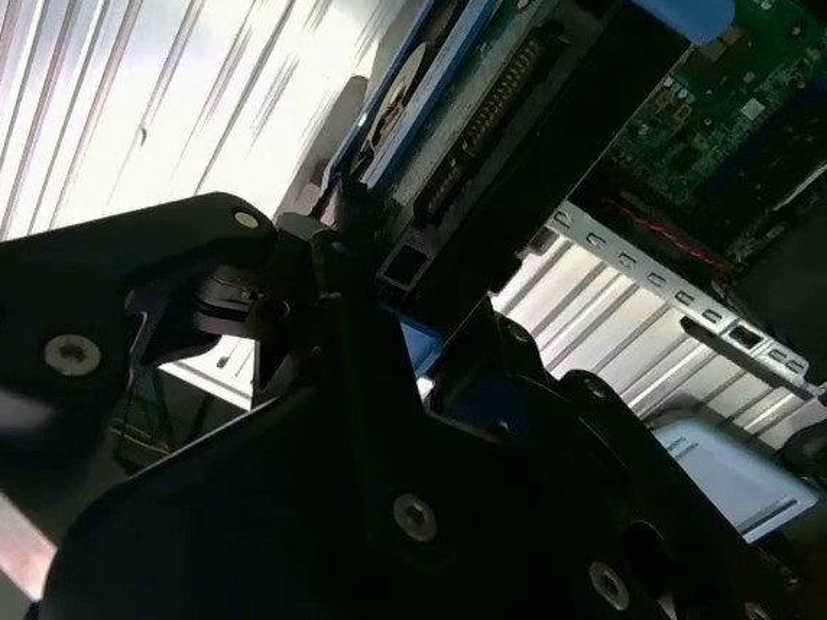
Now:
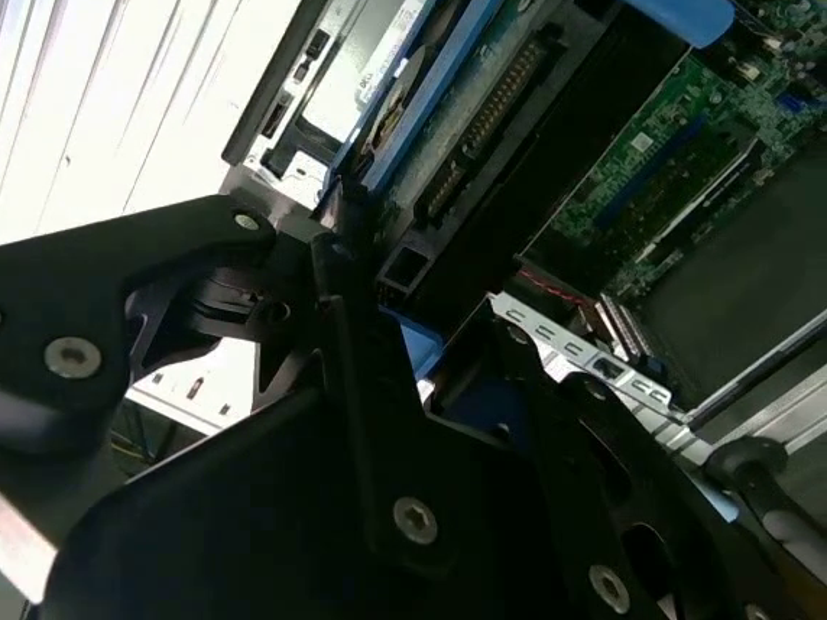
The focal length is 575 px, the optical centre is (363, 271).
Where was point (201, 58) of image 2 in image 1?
[293, 24]
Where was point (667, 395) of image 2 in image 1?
[804, 365]
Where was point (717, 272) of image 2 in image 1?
out of view
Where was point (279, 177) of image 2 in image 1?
hidden
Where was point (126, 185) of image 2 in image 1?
[204, 160]
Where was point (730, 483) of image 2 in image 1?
[809, 469]
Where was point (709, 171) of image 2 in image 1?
out of view
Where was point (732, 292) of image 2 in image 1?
out of view
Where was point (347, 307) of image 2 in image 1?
on the gripper
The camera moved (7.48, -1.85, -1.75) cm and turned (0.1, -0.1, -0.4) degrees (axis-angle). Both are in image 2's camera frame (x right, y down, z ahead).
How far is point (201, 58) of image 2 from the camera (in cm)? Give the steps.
Match in image 1: (293, 24)
Lens distortion: small
Without the rotation = (293, 24) rotated by (-0.1, 0.1, 0.4) degrees = (296, 25)
Disparity in x = 296 - 201 = 95 px
Pixels from centre = 296 - 363 = -67 px
Depth = (focal length * move right - pixels from centre * move ahead) / disparity = (575 * 7.48 - (-67) * (-1.75)) / 95 = (4301 - 117.25) / 95 = 4183.75 / 95 = 44.0 cm
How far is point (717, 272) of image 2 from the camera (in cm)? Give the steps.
Match in image 1: out of view, so can't triangulate
Depth ≈ 42.9 cm
